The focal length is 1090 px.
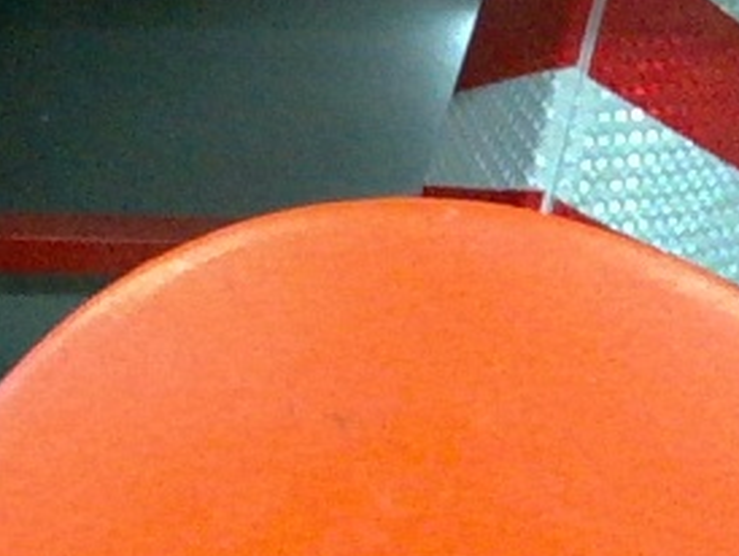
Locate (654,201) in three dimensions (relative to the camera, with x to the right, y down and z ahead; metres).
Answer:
(0.139, -0.039, 0.561)

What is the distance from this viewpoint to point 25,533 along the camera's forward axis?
90 mm

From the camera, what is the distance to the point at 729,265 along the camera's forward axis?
23.25 inches

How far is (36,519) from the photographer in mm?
91

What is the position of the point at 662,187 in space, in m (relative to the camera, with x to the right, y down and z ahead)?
(0.143, -0.045, 0.560)

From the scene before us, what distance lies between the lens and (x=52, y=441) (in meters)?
0.10

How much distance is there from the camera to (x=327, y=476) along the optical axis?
0.305 feet

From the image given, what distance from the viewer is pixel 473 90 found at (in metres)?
0.61

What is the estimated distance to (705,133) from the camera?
1.817 ft

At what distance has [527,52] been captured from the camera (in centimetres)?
55.5

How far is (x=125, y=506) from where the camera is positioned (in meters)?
0.09

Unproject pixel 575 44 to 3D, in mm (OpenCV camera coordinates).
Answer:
(95, -110, 521)
